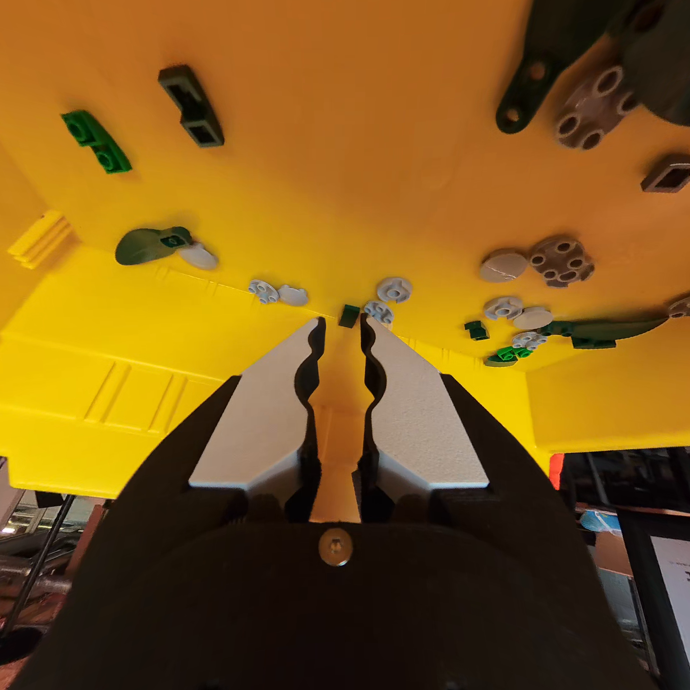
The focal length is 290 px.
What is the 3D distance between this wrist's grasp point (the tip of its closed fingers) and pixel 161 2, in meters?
0.12

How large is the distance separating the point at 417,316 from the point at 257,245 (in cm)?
8.4

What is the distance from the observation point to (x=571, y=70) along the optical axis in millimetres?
61

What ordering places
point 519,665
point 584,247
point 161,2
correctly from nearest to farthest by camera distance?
1. point 519,665
2. point 161,2
3. point 584,247

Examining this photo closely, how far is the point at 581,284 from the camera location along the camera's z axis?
0.377 ft

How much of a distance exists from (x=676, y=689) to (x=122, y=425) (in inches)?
21.93

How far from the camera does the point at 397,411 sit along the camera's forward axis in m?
0.08

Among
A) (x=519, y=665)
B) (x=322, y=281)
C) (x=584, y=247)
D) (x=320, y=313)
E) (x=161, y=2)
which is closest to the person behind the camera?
(x=519, y=665)

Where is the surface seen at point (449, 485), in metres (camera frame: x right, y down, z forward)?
(0.023, 0.031, 0.063)

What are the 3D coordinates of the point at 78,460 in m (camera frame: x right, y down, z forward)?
(-0.102, 0.044, 0.111)

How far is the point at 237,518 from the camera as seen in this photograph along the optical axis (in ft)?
0.20

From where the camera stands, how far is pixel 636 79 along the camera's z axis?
0.06m

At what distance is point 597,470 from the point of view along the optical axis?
6.215 ft

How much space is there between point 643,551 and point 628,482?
7.942 feet

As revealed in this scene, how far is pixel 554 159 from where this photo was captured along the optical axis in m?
0.08

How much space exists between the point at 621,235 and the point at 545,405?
0.373 feet

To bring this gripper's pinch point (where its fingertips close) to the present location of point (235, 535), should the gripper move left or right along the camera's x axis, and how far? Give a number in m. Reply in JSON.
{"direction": "left", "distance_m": 0.019}

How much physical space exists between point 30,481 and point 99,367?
0.04 m

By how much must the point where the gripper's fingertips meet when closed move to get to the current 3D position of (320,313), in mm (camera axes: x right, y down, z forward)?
(-13, -3, 7)

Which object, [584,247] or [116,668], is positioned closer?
[116,668]

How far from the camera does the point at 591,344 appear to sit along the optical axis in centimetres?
13.8

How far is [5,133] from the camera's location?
8.9 cm

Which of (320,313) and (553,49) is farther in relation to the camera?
(320,313)

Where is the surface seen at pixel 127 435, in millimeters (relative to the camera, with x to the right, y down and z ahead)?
(-89, 37, 118)

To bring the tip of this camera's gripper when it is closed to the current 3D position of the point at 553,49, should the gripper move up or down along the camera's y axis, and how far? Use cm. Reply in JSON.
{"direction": "up", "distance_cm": 4.2}

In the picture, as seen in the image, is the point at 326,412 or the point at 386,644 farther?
the point at 326,412

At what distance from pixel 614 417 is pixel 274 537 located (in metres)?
0.17
